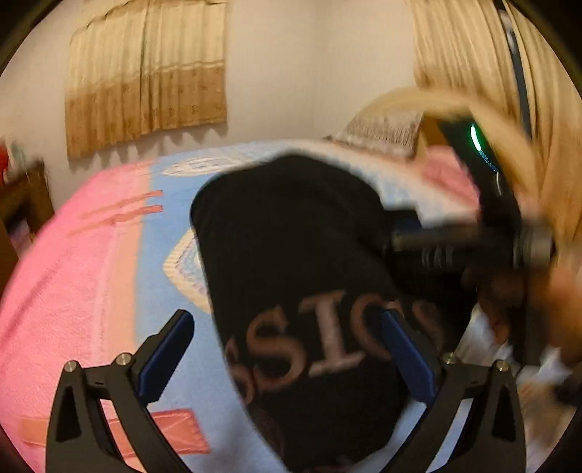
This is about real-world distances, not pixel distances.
The vector from the point at [453, 130] to the point at [355, 152] has a length of 1.093 m.
The camera's distance to the point at [372, 88] is greater than its distance to the point at [453, 130] by 1.201 m.
Between the point at [386, 316] and the point at [227, 83], the one lying at greater depth is the point at [227, 83].
The camera depth at the point at [355, 152] is 1.064 m.
